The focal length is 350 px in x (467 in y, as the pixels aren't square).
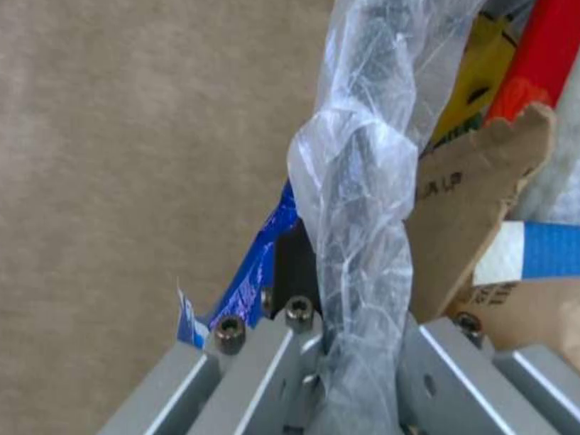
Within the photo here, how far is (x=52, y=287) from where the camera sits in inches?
16.29

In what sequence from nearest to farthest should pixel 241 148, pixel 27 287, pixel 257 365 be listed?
pixel 257 365 → pixel 27 287 → pixel 241 148

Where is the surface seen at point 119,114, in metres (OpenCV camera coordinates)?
(-0.253, -0.115, 0.514)

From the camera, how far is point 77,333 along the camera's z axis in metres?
0.400

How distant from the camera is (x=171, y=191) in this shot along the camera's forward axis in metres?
0.487

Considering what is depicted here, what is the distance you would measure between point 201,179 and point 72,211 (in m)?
0.169

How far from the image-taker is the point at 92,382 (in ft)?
1.258

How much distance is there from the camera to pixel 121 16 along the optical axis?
1.910ft

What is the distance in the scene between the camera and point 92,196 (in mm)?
462

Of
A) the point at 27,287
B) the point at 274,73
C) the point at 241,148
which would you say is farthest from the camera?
the point at 274,73

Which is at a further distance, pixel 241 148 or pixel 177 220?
pixel 241 148

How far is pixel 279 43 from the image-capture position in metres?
0.620

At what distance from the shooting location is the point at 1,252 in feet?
1.373

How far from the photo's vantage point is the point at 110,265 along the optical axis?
43.5cm

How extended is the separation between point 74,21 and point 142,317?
1.311 ft

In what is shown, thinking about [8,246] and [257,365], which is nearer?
[257,365]

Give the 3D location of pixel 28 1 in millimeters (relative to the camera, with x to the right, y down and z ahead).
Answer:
(-428, -265, 565)

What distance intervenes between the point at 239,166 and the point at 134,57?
0.736ft

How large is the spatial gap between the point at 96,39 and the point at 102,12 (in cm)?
4.8

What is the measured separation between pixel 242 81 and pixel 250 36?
0.081m

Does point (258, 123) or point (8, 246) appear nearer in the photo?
point (8, 246)

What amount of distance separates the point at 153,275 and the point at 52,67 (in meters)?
0.308

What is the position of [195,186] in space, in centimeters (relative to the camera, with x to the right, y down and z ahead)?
(-13.5, -3.3, 49.6)
